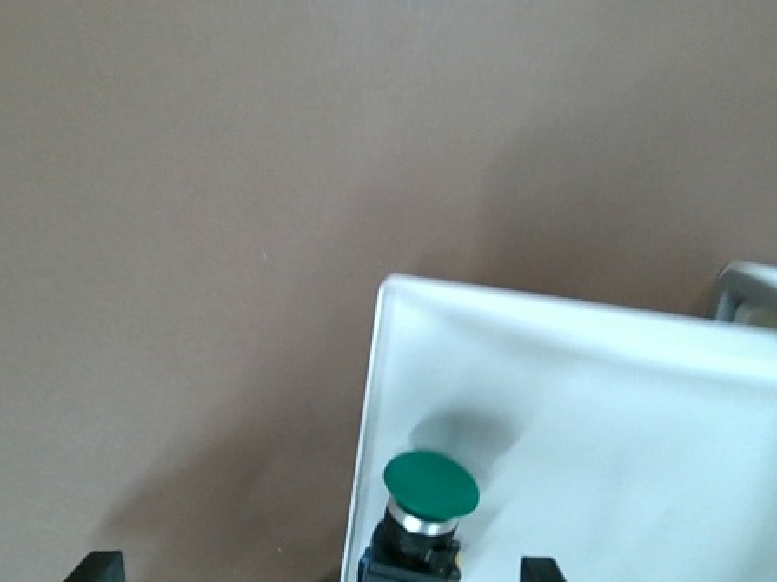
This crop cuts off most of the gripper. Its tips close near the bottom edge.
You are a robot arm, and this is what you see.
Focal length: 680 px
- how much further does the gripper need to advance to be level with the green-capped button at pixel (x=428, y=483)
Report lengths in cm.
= 10.7
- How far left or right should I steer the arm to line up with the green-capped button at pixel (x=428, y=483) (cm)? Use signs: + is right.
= 3.4
